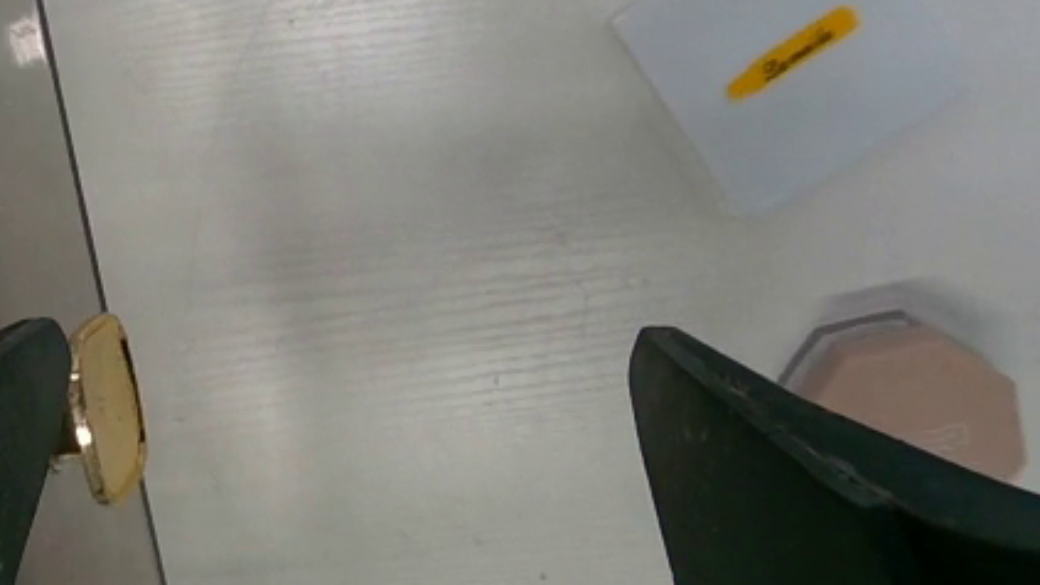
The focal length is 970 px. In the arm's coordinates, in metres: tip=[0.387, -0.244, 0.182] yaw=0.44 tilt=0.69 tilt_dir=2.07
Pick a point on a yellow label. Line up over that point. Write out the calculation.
Yellow label: at (785, 47)
Spot straight below the gripper: (393, 184)
Gap right in the picture ≈ 0.114 m
Gap up in the picture ≈ 0.043 m
Picture right, in the arm's axes = (cos(yaw), sin(yaw)) = (cos(0.44), sin(0.44)) = (0.905, 0.426)
Picture up, in the arm's axes = (-sin(yaw), cos(yaw)) = (-0.426, 0.905)
Move = gap right · picture right + gap up · picture up = 0.114 · (0.905, 0.426) + 0.043 · (-0.426, 0.905) = (0.085, 0.087) m
Target = tip + move = (0.387, -0.244) + (0.085, 0.087) = (0.472, -0.157) m
Distance to move = √(0.085² + 0.087²) = 0.122 m
Lined up already (within 0.02 m)? 0.122 ≥ 0.02, so no
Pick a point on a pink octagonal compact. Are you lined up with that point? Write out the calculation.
Pink octagonal compact: at (901, 389)
Spot straight below the gripper: (393, 184)
Gap right in the picture ≈ 0.150 m
Gap up in the picture ≈ -0.054 m
Picture right, in the arm's axes = (cos(yaw), sin(yaw)) = (cos(0.44), sin(0.44)) = (0.905, 0.426)
Picture up, in the arm's axes = (-sin(yaw), cos(yaw)) = (-0.426, 0.905)
Move = gap right · picture right + gap up · picture up = 0.150 · (0.905, 0.426) + (-0.054) · (-0.426, 0.905) = (0.159, 0.015) m
Target = tip + move = (0.387, -0.244) + (0.159, 0.015) = (0.546, -0.229) m
Distance to move = √(0.159² + 0.015²) = 0.160 m
Lined up (within 0.02 m)? 0.160 ≥ 0.02, so no
